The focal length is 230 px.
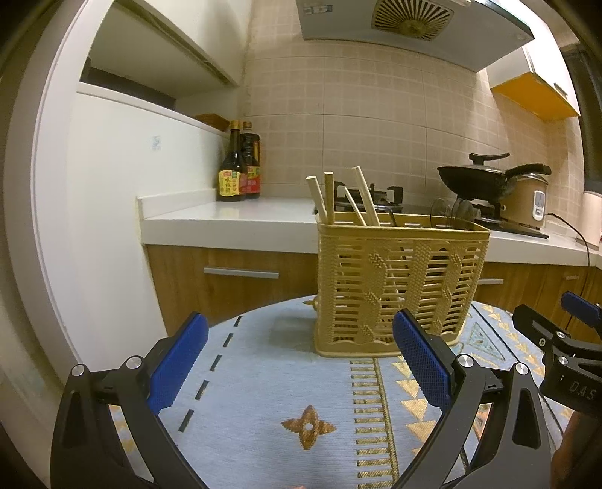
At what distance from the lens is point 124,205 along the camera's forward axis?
343 mm

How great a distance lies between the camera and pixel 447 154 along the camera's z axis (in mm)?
815

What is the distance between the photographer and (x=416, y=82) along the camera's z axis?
0.734 metres

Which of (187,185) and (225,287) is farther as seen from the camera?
(187,185)

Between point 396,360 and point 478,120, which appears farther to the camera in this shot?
point 478,120

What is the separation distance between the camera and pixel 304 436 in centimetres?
14.2

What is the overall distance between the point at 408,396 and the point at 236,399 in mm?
163

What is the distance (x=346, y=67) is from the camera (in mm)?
755

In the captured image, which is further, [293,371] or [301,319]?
[301,319]

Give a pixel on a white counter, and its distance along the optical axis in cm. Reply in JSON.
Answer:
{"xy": [233, 218], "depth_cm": 38.1}

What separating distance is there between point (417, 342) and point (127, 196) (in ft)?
1.605

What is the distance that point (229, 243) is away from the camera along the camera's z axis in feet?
1.253

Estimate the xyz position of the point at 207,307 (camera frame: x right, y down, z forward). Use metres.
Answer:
(-0.192, 0.121, 0.443)

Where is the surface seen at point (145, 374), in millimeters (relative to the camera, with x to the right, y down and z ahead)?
(-51, 41, 55)

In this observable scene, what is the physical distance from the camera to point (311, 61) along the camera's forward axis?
0.760 meters

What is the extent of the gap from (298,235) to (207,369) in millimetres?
237

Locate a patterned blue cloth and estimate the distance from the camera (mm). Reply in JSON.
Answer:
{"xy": [263, 395], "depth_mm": 184}

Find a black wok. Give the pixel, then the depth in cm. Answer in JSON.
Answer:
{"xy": [482, 181], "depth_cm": 51.4}

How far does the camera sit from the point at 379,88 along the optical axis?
0.770 meters

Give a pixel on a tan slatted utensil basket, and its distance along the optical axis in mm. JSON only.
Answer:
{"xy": [399, 286], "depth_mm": 203}

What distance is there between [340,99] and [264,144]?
37.5 cm
